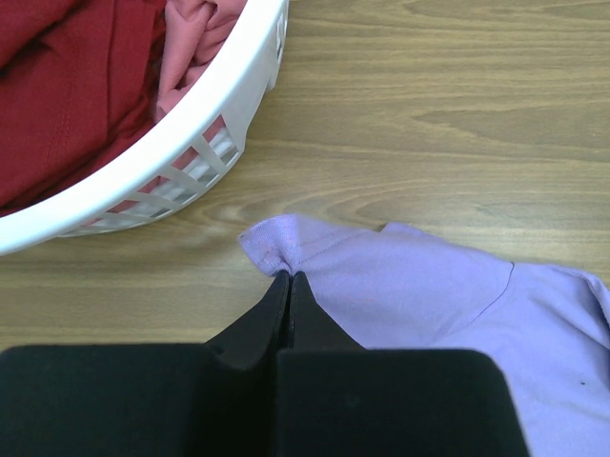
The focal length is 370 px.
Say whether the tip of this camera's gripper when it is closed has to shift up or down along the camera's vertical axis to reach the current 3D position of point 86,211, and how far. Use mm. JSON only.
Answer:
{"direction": "up", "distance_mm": 26}

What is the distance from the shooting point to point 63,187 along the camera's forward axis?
0.19 meters

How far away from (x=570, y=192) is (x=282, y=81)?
24.6 cm

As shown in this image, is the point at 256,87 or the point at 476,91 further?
the point at 476,91

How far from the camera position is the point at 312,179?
29.4 centimetres

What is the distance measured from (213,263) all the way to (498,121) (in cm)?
25.3

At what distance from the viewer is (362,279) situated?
0.28 m

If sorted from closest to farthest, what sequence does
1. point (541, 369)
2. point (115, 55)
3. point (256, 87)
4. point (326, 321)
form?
point (326, 321)
point (115, 55)
point (256, 87)
point (541, 369)

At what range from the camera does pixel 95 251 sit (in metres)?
0.29

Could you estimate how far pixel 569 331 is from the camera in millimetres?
282

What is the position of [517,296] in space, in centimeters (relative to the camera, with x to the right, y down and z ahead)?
(16.1, 4.9, 28.4)

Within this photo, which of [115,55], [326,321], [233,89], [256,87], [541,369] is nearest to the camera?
[326,321]

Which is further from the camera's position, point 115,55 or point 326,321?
point 115,55

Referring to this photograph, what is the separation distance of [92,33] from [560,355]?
0.37 meters

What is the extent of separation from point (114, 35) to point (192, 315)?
0.19 meters

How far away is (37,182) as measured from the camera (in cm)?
17.7

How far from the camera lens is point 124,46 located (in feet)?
0.60

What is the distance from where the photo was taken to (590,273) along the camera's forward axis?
0.906 feet

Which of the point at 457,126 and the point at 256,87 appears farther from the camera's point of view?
the point at 457,126

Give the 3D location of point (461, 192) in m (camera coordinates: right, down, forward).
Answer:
(0.122, -0.032, 0.294)

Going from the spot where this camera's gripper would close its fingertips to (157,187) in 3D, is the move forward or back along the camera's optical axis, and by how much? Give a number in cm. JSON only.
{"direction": "forward", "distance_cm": 6.2}

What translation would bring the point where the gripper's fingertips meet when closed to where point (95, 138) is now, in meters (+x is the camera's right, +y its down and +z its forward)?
(-0.096, -0.064, 0.030)

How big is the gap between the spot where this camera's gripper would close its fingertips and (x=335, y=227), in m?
0.14

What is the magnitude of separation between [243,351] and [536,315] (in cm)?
28.4

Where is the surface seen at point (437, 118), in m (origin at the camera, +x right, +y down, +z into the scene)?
(0.104, -0.092, 0.297)

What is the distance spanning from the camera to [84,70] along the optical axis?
0.587 feet

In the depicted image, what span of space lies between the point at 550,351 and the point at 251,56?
297mm
